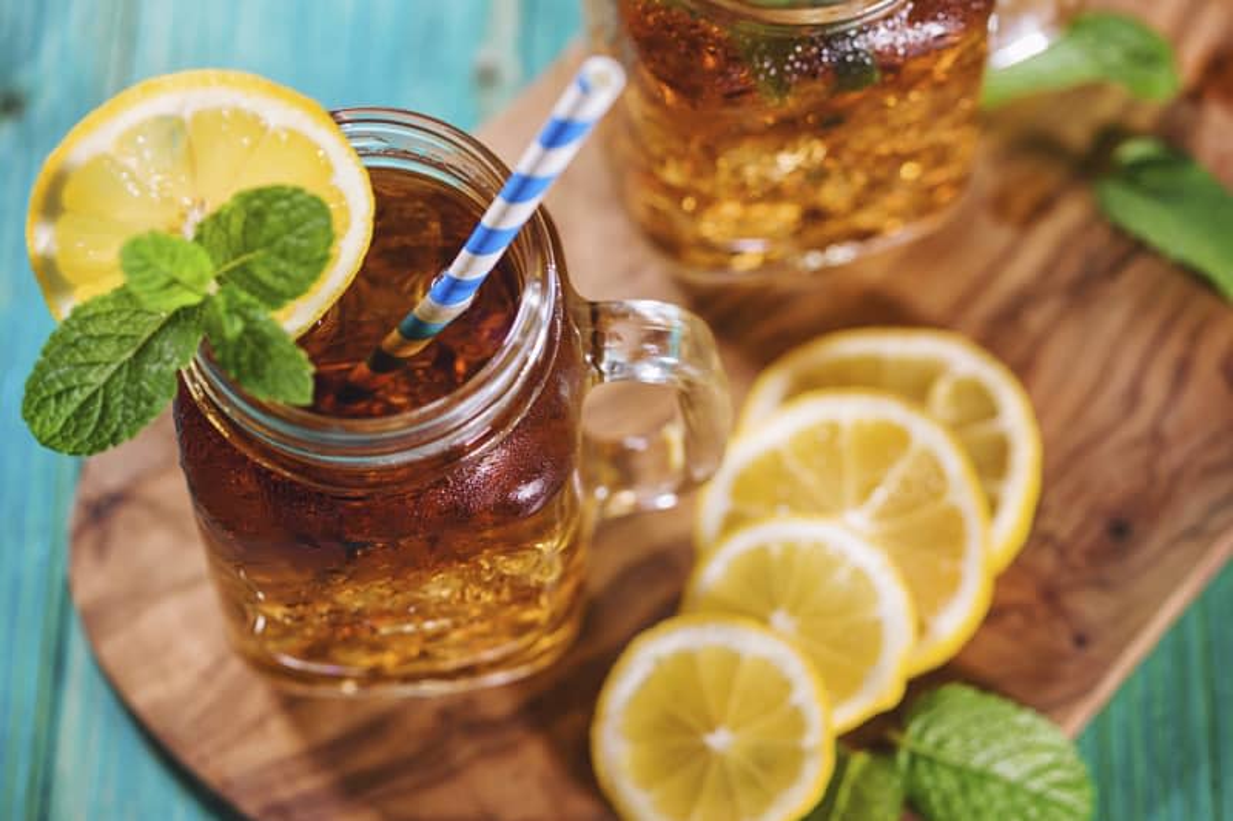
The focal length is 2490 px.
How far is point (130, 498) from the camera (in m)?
0.61
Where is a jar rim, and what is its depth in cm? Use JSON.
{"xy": [461, 399], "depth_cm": 48.1}
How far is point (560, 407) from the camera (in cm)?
50.5
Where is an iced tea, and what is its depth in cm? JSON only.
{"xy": [438, 450], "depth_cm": 48.5}
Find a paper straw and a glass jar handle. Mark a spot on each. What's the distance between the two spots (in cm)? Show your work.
Paper straw: at (506, 211), depth ≈ 45.6 cm
Glass jar handle: at (695, 404), depth ≈ 54.6 cm
Difference across the image ≈ 5.1 cm
Depth difference = 54.6 − 45.6 = 9.0 cm
Straight-line distance = √(difference across the image² + depth difference²) = √(5.1² + 9.0²) = 10.3 cm
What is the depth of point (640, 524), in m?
0.61
